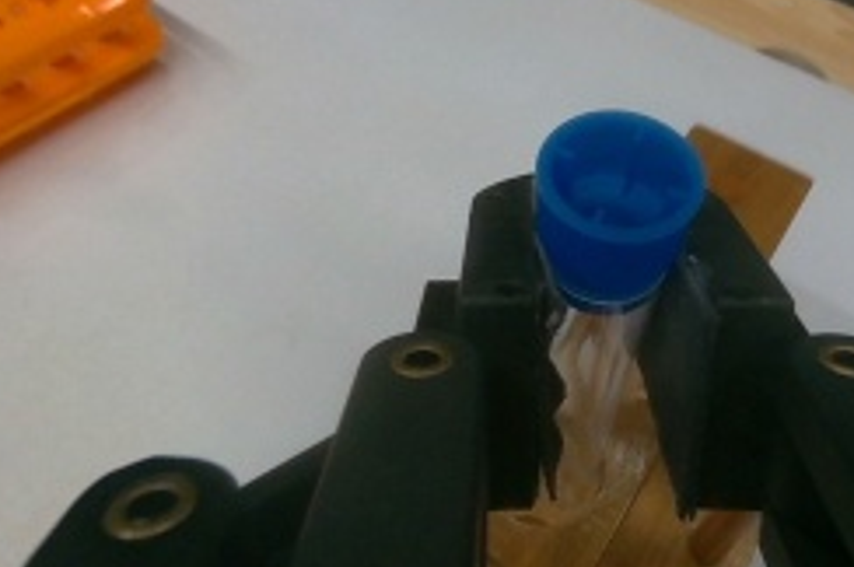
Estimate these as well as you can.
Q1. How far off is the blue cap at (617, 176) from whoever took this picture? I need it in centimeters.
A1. Its depth is about 8.8 cm.

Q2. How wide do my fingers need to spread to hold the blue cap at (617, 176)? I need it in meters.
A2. 0.017 m or so.

